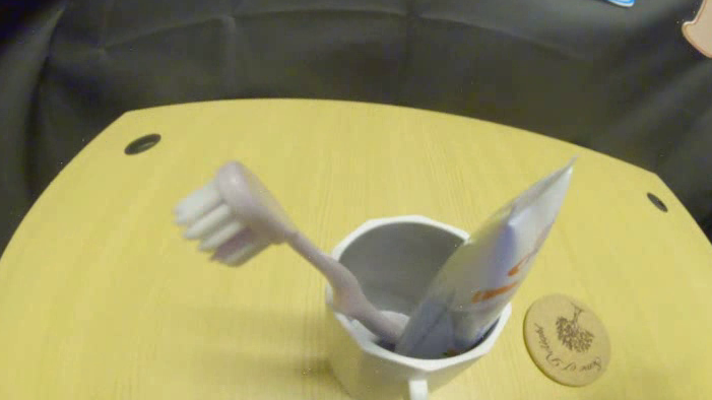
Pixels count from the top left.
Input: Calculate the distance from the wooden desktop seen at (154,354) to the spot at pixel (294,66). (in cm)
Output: 53.2
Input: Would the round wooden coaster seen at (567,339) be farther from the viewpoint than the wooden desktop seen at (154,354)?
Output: yes
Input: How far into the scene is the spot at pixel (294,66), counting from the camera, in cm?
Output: 53.7
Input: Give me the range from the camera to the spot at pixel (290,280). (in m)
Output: 0.247
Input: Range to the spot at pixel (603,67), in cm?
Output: 42.7
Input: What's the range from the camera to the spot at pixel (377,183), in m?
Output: 0.366
